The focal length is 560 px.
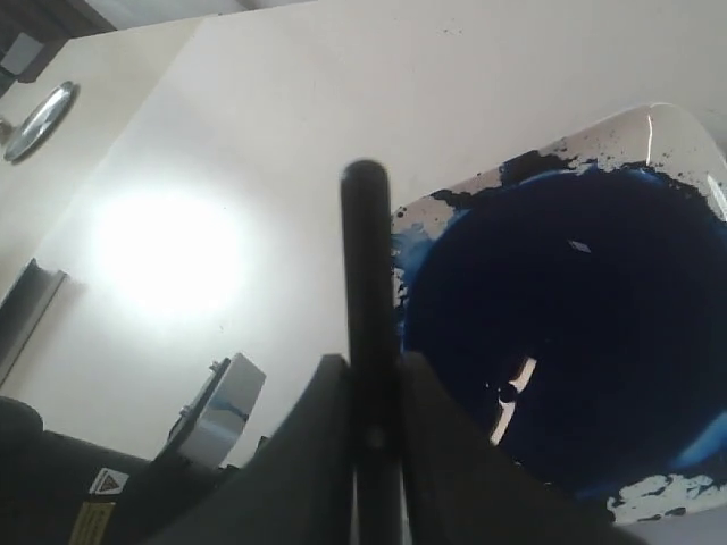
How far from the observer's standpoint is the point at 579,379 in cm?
31.4

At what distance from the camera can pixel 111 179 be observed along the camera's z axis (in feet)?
3.167

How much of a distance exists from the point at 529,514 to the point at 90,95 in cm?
154.0

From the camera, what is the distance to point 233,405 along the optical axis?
11.63 inches

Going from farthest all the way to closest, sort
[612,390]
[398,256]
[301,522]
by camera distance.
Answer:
1. [398,256]
2. [612,390]
3. [301,522]

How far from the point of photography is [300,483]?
7.3cm

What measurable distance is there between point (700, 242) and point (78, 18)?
2615 millimetres

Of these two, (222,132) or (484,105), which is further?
(222,132)

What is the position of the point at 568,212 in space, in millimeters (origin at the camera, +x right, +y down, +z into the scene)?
(138, -24, 374)

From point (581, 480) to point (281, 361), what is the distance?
0.861ft

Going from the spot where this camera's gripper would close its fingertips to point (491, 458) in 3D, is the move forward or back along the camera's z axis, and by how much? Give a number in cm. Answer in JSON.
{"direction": "back", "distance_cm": 4.3}

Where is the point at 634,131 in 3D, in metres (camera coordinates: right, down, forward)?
(0.174, -0.075, 0.360)

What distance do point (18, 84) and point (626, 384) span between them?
251.2 centimetres

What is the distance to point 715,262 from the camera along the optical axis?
30.0 cm

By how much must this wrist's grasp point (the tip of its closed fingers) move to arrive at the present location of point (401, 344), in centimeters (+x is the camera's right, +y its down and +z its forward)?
(2.6, 3.4, 27.4)

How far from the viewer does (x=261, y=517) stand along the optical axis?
65 mm

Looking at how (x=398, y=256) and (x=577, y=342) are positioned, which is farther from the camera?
(x=398, y=256)

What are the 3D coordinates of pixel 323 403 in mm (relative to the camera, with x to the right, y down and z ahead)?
(-7, 26, 95)

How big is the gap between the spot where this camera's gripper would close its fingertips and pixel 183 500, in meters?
0.198

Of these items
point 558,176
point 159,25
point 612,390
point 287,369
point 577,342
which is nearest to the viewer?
point 612,390

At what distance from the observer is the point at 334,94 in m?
0.656

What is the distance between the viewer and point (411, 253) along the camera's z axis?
43.0 centimetres

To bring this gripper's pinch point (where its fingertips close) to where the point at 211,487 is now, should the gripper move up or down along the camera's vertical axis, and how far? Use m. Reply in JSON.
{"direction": "down", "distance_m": 0.085}

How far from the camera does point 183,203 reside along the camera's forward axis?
751 millimetres

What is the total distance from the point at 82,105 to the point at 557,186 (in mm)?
1325

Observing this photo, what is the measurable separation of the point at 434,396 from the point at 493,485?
26 millimetres

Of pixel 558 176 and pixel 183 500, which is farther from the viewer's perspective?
pixel 558 176
